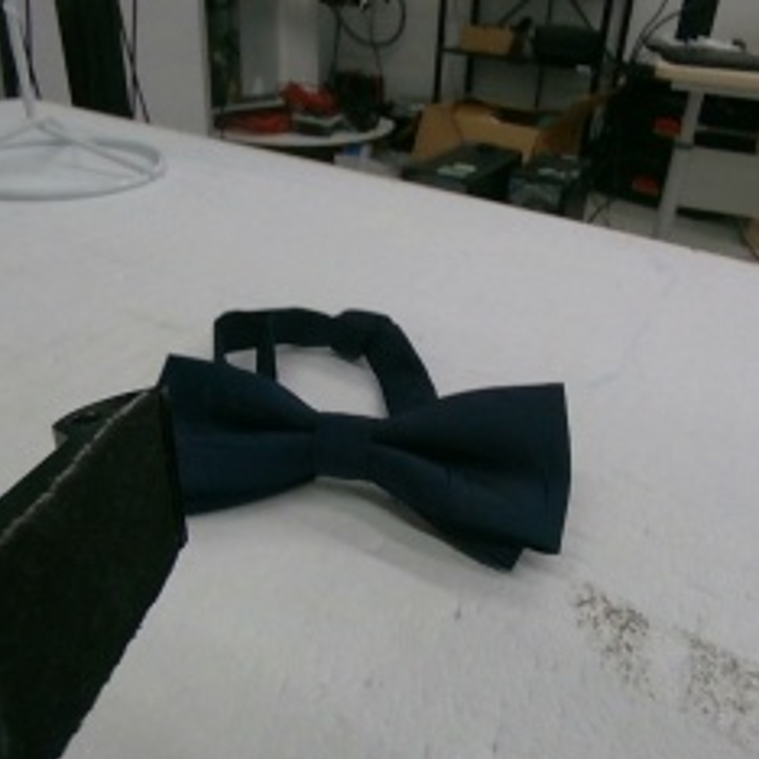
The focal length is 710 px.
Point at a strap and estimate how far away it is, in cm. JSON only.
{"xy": [361, 332], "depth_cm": 25.3}
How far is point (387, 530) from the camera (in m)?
0.188
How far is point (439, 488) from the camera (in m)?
0.181
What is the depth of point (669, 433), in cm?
23.8
